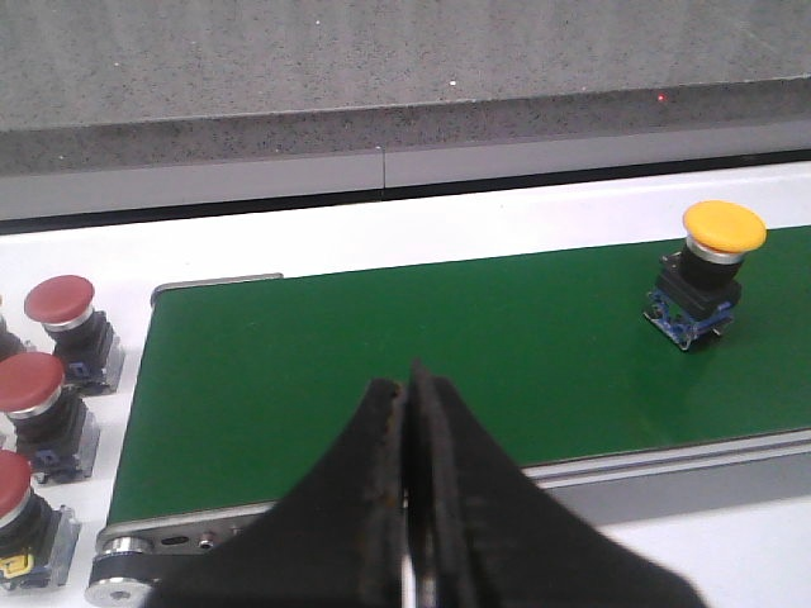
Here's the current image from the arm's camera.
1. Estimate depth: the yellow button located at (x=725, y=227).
about 31.8 centimeters
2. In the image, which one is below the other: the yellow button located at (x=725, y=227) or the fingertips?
the fingertips
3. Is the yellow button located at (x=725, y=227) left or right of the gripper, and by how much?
16.4 centimeters right
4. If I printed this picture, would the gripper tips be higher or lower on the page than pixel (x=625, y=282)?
lower
